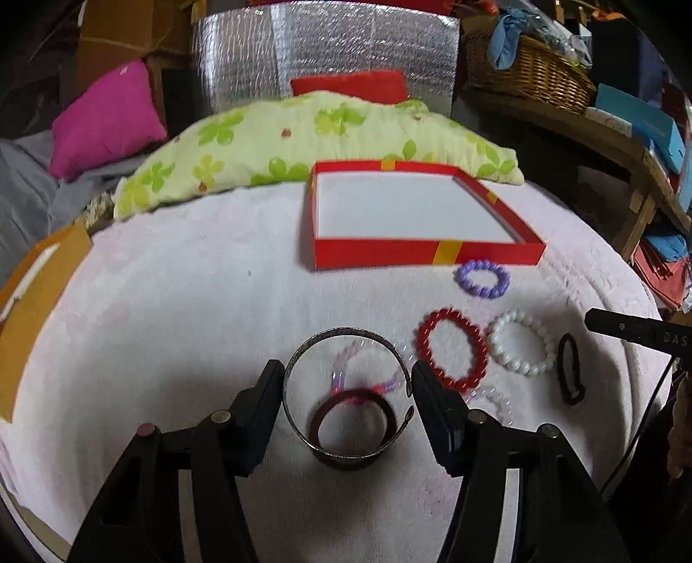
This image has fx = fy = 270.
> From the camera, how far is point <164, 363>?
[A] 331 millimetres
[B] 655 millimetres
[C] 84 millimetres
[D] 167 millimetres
D
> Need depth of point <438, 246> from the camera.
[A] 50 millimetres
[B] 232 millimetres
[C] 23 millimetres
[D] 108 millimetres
B
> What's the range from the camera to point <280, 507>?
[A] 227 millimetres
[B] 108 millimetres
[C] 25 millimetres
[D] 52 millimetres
B
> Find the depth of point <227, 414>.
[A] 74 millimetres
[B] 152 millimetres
A
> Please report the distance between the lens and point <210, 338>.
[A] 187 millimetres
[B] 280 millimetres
A
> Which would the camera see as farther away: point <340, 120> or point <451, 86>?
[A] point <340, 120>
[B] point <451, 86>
B
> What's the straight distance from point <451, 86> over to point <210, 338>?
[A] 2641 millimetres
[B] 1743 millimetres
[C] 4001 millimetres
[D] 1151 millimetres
D
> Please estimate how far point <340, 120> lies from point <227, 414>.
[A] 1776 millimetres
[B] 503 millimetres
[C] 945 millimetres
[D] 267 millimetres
B
